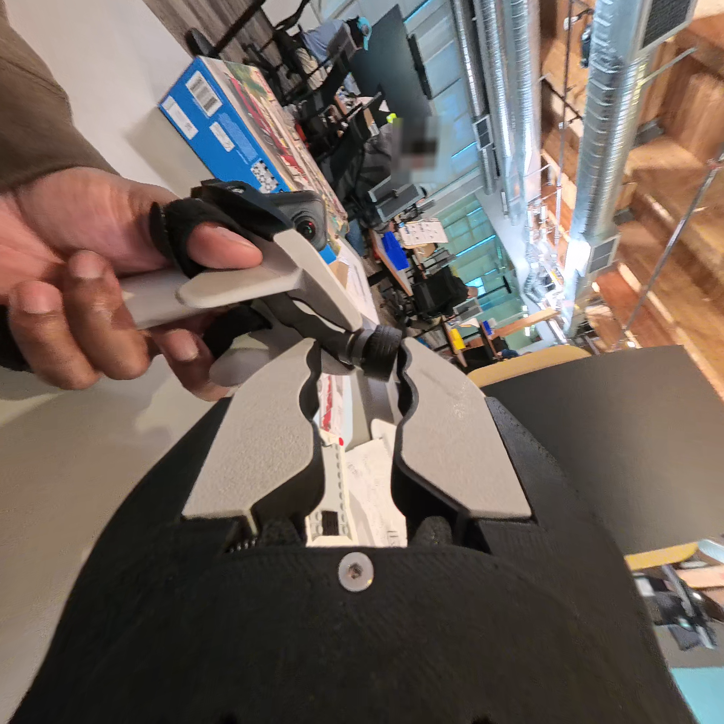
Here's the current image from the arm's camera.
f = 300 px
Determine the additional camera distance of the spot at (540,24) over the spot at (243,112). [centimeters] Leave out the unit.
344.9
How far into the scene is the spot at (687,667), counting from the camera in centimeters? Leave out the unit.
430.0
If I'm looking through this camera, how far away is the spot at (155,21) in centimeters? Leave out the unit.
42.8
